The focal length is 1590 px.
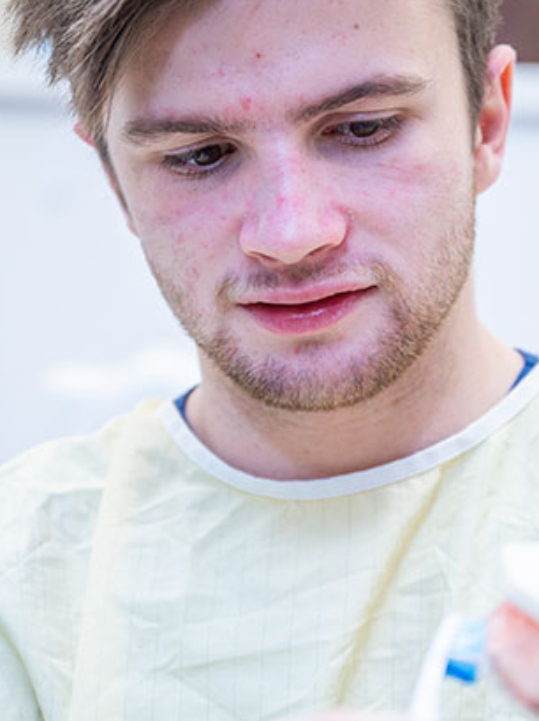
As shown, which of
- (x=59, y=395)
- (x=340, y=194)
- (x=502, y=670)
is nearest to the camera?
(x=502, y=670)

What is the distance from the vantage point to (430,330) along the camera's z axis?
41.7 inches

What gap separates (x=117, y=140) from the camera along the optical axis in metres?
1.09

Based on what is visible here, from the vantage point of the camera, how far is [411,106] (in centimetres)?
103

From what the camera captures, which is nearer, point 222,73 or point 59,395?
point 222,73

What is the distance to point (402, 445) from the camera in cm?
112

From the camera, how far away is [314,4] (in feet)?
3.31

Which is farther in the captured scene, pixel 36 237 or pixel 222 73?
pixel 36 237

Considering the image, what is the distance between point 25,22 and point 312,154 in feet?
0.94

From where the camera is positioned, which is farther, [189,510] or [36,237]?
[36,237]

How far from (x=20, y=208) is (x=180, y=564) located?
31.7 inches

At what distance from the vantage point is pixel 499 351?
117 centimetres

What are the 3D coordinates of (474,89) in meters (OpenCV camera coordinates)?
(0.15, -0.19, 1.13)

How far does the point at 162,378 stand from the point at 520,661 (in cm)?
104

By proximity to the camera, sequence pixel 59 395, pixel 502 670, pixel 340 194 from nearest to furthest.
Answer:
pixel 502 670, pixel 340 194, pixel 59 395

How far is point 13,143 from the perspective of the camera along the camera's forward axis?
1814 millimetres

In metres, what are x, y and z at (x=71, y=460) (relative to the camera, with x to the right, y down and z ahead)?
(-0.15, 0.08, 1.21)

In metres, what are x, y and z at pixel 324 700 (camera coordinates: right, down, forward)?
(0.04, 0.22, 1.03)

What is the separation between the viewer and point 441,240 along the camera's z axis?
1038mm

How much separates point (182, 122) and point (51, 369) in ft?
2.65

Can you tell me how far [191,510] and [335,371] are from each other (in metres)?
0.17

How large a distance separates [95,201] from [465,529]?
0.84m

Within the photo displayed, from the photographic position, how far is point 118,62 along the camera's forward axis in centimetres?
105
